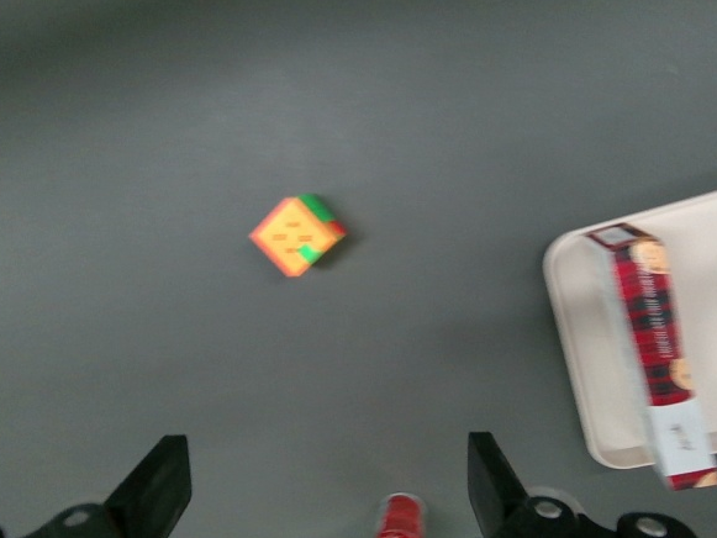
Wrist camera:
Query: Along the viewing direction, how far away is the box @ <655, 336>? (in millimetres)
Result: 392 mm
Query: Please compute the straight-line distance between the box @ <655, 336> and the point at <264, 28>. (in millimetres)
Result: 452 mm
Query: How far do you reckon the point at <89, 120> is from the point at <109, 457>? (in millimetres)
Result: 414 mm
